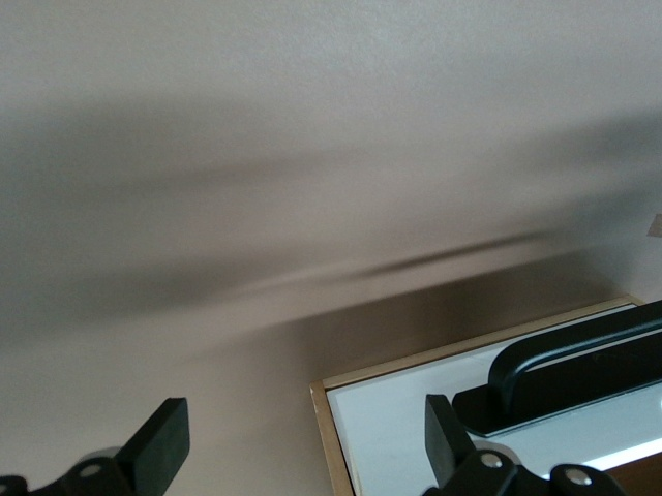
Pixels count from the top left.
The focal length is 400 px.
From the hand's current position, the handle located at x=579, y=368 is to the right.
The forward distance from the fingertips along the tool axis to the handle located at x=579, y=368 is 0.064 m.
